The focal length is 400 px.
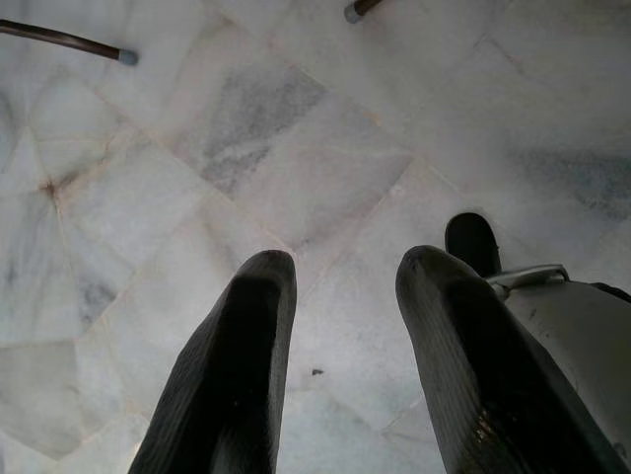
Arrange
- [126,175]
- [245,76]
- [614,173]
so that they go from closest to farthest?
[614,173]
[245,76]
[126,175]

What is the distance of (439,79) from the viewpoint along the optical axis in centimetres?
62.5

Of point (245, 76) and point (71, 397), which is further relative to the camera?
point (71, 397)

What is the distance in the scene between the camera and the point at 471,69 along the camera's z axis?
61.4 cm

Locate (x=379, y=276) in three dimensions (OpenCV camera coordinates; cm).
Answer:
(10.2, 6.5, 66.4)

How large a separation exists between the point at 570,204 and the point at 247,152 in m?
0.52

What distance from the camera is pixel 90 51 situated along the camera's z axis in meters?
0.73

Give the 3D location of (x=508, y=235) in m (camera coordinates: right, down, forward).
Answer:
(0.294, -0.004, 0.615)

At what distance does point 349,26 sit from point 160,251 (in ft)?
1.73

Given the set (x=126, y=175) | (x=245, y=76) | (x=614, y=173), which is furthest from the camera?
(x=126, y=175)

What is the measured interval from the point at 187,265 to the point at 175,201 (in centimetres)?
12.1

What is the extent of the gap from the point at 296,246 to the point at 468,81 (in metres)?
0.38

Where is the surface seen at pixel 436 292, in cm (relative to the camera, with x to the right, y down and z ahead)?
(2.2, 1.0, 7.5)

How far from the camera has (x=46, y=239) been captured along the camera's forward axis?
2.777 feet

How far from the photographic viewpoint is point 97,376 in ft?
2.74

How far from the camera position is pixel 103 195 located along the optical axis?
80.0 centimetres

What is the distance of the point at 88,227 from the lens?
2.669 feet

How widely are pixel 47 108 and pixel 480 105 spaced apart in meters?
0.85

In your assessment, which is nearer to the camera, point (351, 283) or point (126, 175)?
point (351, 283)

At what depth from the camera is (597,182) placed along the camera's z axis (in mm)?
586

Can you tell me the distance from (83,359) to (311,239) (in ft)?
1.85

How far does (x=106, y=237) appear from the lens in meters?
0.80

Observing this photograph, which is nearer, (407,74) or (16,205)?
(407,74)
